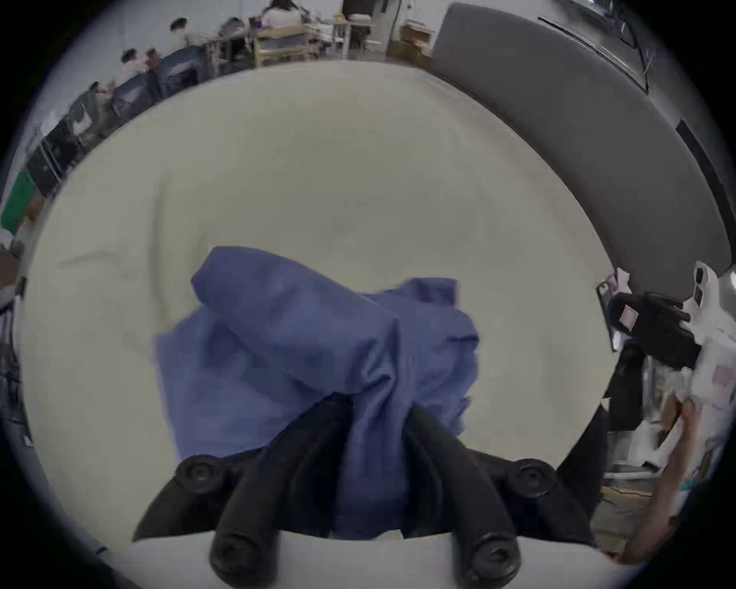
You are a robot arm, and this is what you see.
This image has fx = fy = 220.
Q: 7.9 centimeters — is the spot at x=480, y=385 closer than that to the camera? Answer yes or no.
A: no
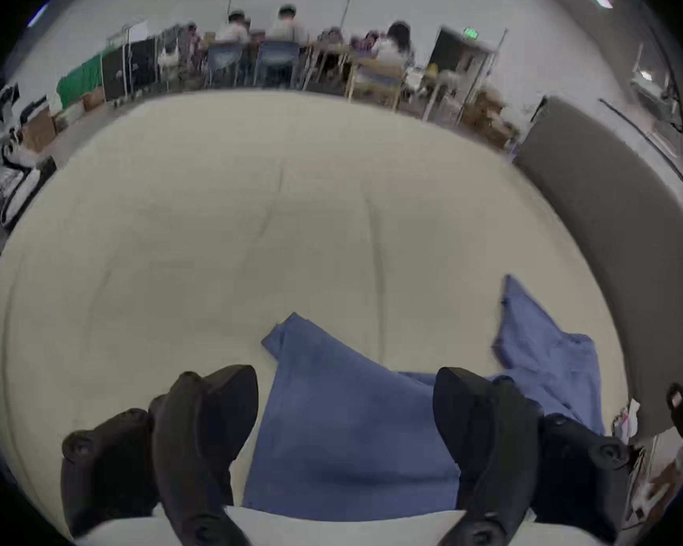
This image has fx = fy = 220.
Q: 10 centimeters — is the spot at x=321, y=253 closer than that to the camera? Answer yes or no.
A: no
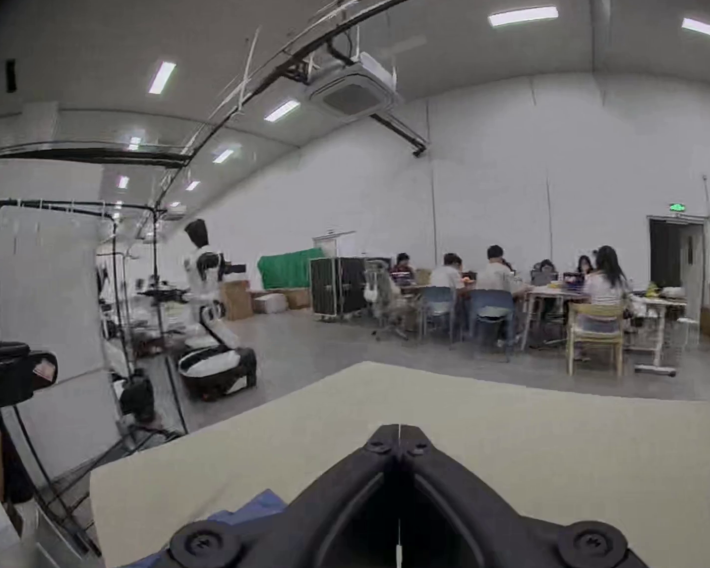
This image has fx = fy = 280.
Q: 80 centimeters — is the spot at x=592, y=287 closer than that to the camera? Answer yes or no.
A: no
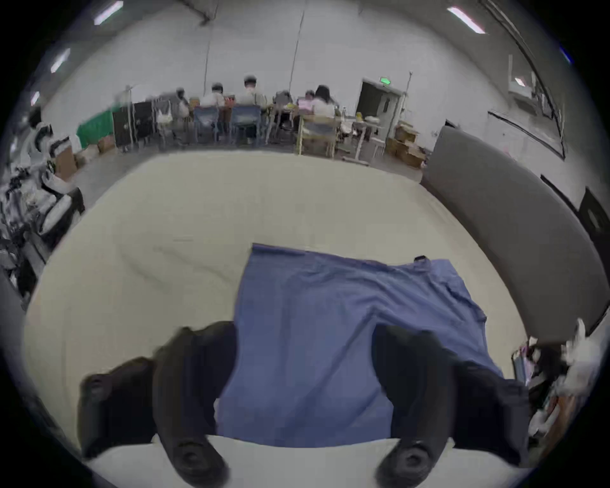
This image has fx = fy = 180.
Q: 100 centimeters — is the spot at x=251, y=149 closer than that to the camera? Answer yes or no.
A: no
